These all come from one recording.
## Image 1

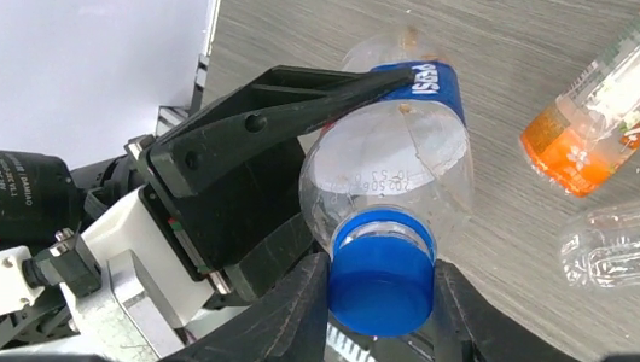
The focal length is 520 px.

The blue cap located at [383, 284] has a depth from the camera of 13.6 cm.
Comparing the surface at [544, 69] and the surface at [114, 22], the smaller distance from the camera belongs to the surface at [544, 69].
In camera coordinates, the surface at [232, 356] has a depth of 8.1 cm.
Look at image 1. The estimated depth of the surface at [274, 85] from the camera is 27.8 cm.
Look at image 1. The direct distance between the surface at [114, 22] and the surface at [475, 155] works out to 47.1 cm.
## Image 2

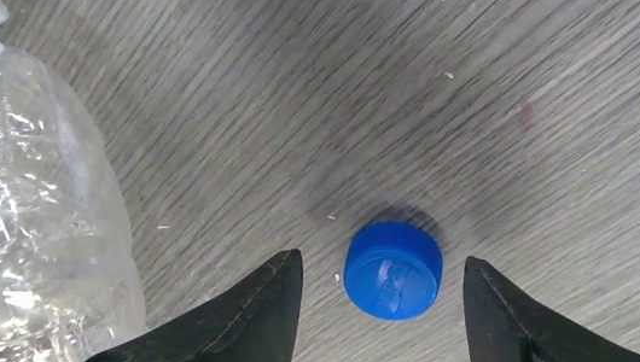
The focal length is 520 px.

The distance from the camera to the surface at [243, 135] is 15.6 cm.
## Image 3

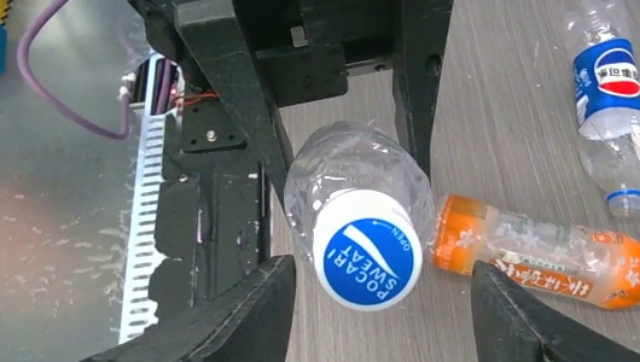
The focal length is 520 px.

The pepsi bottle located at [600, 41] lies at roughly 47.4 cm from the camera.
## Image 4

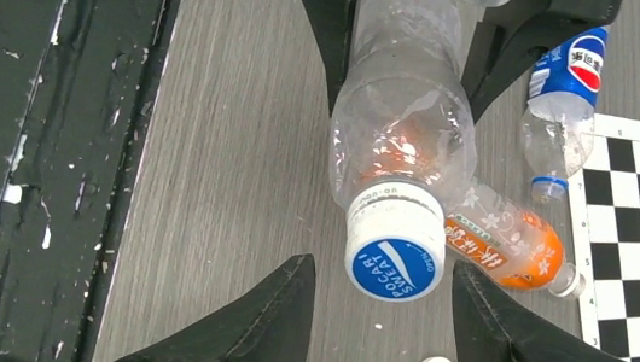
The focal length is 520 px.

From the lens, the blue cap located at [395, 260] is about 14.9 cm away.
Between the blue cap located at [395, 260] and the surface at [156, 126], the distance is 28.2 cm.
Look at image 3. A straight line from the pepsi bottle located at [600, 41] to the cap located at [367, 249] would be 45.1 cm long.
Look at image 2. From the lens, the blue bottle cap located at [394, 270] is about 15.0 cm away.
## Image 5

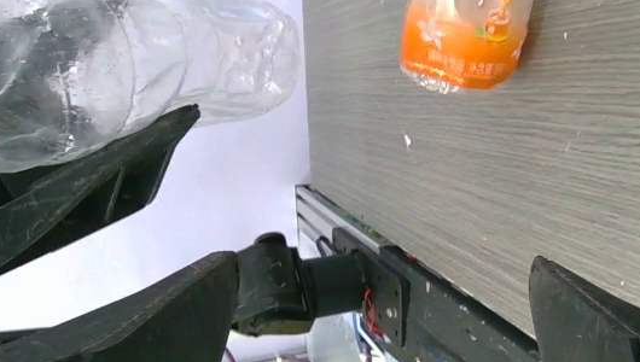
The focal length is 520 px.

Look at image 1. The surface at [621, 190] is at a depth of 35.4 cm.
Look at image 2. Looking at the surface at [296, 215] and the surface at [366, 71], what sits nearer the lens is the surface at [366, 71].
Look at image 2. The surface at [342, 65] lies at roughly 13.9 cm from the camera.
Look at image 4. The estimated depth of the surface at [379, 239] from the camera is 14.6 cm.
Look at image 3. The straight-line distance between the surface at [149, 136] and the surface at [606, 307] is 47.8 cm.
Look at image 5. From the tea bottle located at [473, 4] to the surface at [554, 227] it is 12.4 cm.
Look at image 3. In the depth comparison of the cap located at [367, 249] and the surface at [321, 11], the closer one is the cap located at [367, 249].
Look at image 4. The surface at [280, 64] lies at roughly 42.6 cm from the camera.
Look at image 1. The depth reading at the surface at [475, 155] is 43.4 cm.
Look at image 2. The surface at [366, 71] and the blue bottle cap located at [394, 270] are 5.7 cm apart.
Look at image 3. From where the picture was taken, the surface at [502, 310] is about 9.9 cm away.
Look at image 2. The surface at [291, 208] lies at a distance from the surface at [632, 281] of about 10.8 cm.
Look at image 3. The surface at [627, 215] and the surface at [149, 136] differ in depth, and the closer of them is the surface at [627, 215].
